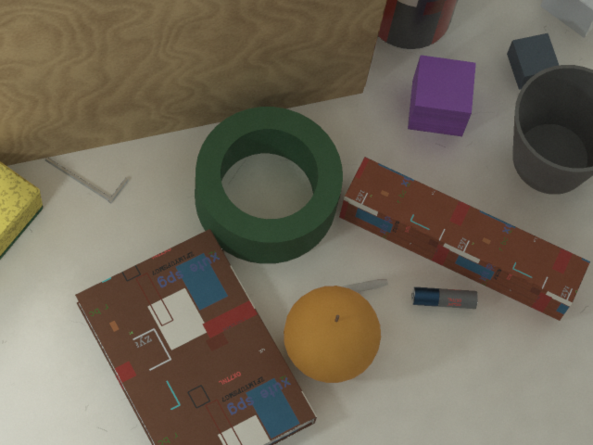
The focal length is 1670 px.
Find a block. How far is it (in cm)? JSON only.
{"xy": [531, 57], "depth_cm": 137.3}
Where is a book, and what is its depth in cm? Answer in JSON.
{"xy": [195, 350], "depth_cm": 126.6}
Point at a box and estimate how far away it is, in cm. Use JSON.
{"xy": [463, 238], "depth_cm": 128.7}
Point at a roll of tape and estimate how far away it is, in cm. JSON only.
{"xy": [281, 141], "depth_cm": 132.6}
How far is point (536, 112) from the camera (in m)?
1.354
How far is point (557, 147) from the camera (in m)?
1.368
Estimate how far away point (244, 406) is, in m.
1.253
